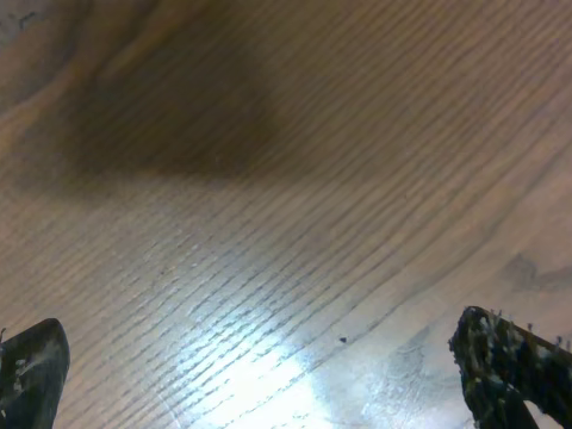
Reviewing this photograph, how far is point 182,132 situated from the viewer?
167 millimetres

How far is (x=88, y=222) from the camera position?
0.163 meters

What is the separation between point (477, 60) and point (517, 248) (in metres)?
0.092

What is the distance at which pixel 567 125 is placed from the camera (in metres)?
0.196

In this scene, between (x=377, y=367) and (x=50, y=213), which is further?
(x=377, y=367)

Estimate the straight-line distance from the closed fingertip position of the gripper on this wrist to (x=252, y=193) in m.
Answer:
0.091

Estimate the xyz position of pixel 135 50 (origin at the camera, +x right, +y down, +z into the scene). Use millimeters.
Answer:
(-65, -71, 160)

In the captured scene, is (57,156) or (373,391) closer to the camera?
(57,156)

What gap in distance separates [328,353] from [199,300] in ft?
0.218

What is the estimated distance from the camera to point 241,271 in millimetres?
177

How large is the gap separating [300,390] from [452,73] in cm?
16.4

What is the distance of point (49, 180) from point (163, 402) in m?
0.114

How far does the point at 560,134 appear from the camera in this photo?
0.641 ft

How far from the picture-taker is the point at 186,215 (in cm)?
17.0

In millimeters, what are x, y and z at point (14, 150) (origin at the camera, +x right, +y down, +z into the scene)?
(-117, -28, 156)

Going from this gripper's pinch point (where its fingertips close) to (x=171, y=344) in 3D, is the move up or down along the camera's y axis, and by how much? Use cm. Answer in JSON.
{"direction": "down", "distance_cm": 2.6}

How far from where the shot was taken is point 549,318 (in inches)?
8.05

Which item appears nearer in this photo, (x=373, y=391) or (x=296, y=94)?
(x=296, y=94)

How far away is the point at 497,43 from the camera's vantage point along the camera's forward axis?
186 mm

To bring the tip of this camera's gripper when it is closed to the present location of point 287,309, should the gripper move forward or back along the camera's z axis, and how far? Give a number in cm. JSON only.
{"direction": "forward", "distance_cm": 8.7}

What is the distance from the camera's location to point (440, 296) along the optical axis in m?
0.194

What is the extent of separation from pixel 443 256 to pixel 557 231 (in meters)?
0.059

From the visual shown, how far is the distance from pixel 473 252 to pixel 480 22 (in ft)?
0.350

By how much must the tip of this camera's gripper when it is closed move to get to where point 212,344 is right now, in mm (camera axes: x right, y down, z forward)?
(-25, 26, 83)

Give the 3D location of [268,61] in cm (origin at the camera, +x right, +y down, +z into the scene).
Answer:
(-0.8, -6.7, 17.0)
